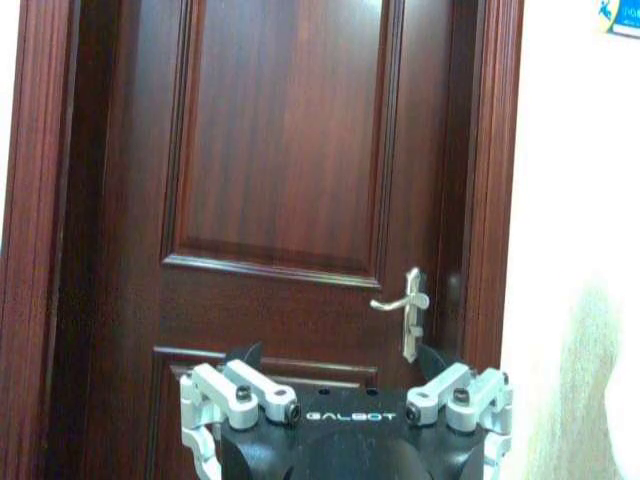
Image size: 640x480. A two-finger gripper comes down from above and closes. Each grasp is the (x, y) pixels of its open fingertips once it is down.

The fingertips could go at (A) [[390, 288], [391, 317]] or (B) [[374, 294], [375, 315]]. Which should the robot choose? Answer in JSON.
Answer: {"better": "A", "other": "off_balance"}

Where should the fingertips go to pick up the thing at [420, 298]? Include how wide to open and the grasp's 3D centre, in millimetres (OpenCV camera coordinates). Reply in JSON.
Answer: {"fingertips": [[395, 290], [395, 312]], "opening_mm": 32, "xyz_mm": [142, 87, 654]}

